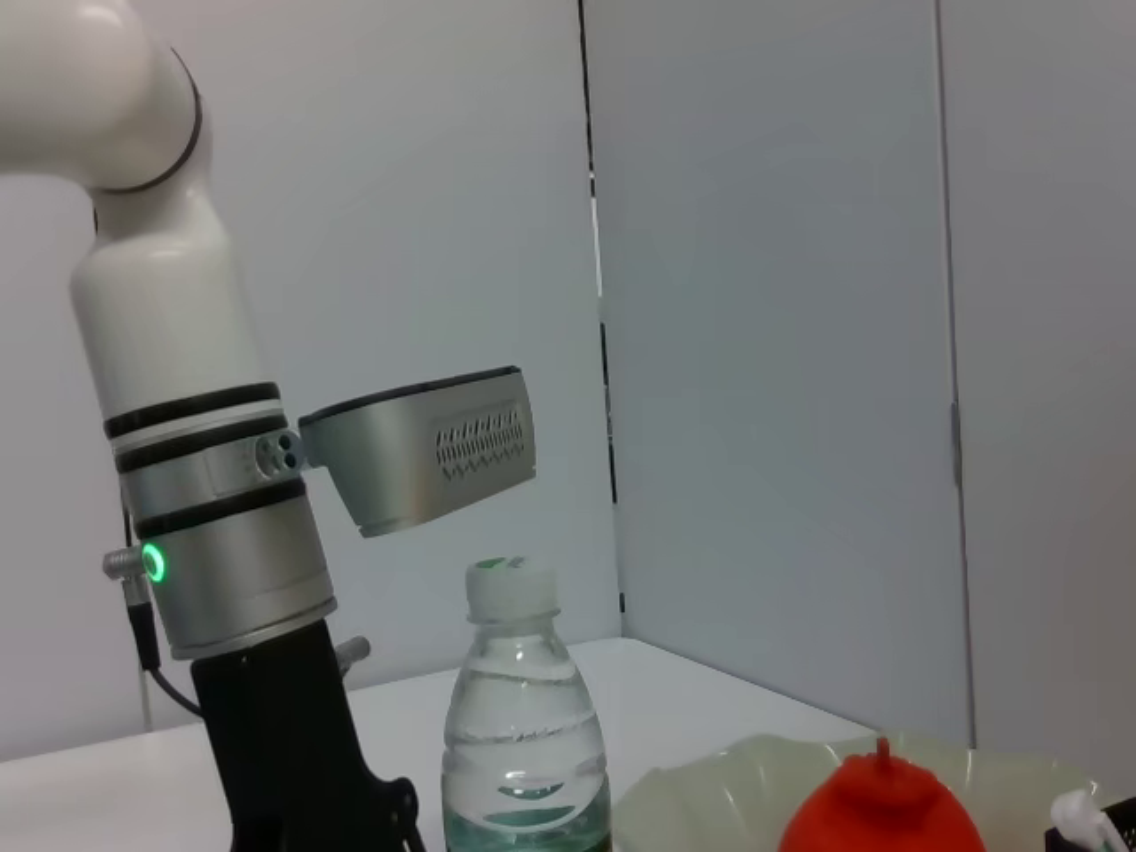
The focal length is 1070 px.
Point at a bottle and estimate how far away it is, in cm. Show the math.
Location: (522, 764)
Opposite edges: (451, 704), (591, 704)
Apparent span = 591 - 451 = 140 px
Real span ≈ 5.0 cm
Distance = focal length · real span / apparent span = 1070 · 5.0 / 140 = 38.2 cm
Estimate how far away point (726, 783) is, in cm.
51.1
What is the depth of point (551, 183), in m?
0.94
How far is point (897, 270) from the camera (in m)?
0.65
